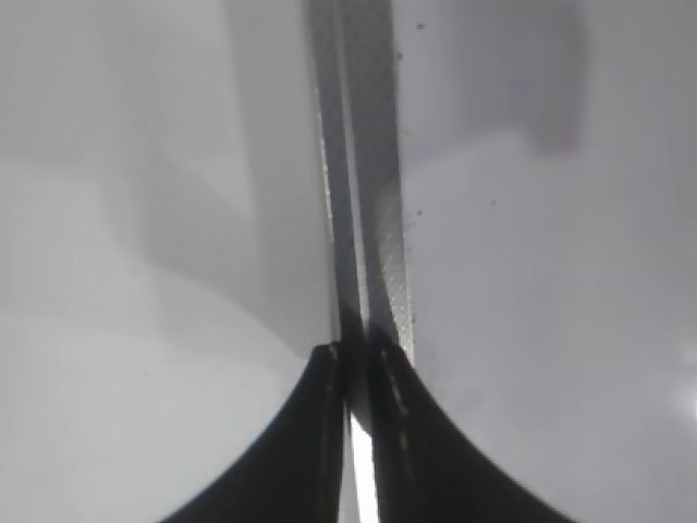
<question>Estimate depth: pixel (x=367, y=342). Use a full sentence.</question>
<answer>The camera sees pixel (x=367, y=342) at a depth of 13.6 centimeters.</answer>
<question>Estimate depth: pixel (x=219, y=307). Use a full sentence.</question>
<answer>The camera sees pixel (x=219, y=307) at a depth of 13.6 centimeters.</answer>
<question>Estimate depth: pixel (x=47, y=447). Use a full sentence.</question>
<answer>The camera sees pixel (x=47, y=447) at a depth of 14.3 centimeters.</answer>
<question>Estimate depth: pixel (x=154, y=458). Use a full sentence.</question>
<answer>The camera sees pixel (x=154, y=458) at a depth of 14.7 centimeters.</answer>
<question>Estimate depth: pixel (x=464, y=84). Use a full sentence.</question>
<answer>The camera sees pixel (x=464, y=84) at a depth of 12.7 centimeters.</answer>
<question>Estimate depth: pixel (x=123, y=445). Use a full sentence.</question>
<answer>The camera sees pixel (x=123, y=445) at a depth of 14.5 centimeters.</answer>
